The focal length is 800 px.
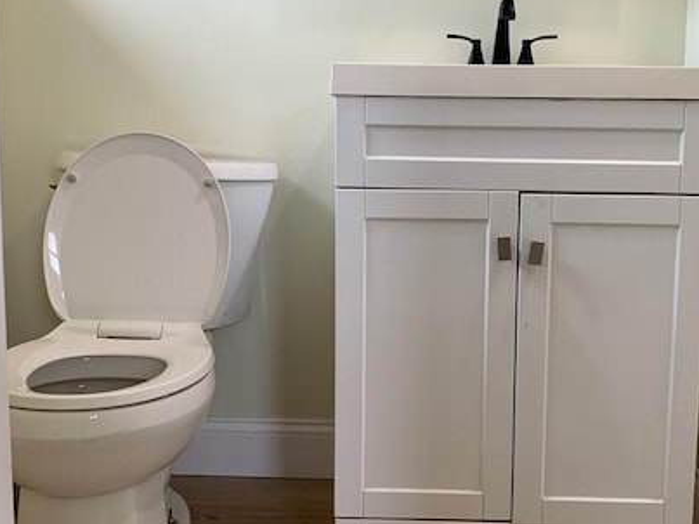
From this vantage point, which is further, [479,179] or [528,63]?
[528,63]

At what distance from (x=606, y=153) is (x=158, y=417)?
34.1 inches

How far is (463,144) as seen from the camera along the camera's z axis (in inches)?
54.1

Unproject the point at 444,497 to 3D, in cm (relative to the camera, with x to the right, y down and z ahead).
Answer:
(17, 42, 145)

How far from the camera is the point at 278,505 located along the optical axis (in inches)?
73.2

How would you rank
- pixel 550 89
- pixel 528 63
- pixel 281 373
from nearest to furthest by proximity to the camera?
1. pixel 550 89
2. pixel 528 63
3. pixel 281 373

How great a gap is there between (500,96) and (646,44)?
63 cm

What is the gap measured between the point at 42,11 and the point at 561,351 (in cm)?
141

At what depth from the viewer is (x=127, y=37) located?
1880 millimetres

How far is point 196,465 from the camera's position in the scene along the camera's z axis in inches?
79.7

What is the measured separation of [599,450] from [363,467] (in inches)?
16.6

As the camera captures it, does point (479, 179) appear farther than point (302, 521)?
No

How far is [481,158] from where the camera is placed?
1.37 metres

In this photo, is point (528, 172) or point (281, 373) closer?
point (528, 172)

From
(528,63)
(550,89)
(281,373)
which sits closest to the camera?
(550,89)

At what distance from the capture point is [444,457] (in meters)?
1.45

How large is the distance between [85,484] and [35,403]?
16cm

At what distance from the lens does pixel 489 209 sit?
1.37 meters

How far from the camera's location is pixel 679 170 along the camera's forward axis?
1.32 metres

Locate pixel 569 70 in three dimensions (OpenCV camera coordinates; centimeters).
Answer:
(37, -32, 133)

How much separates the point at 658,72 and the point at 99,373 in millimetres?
1160

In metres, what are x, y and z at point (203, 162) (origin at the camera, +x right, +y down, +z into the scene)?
(-0.30, -0.20, 1.65)

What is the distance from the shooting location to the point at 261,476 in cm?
201
